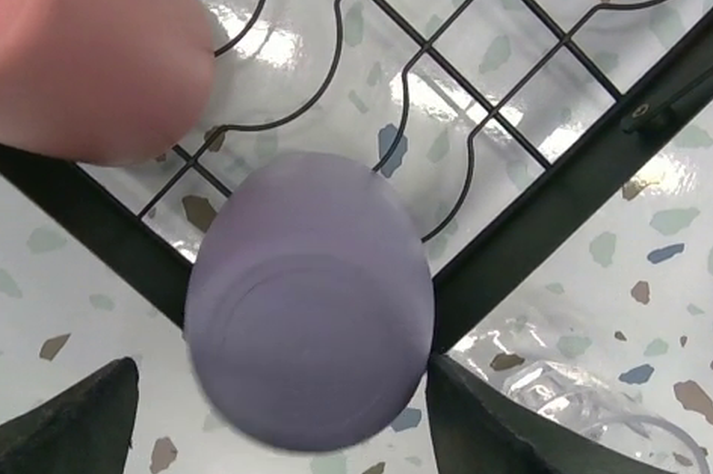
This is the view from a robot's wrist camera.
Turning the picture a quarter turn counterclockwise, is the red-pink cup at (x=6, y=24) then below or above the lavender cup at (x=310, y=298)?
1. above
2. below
2
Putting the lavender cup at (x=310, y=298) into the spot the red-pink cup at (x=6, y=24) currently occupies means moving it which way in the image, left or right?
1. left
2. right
1
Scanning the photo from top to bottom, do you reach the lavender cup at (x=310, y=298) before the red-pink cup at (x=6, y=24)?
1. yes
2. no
2
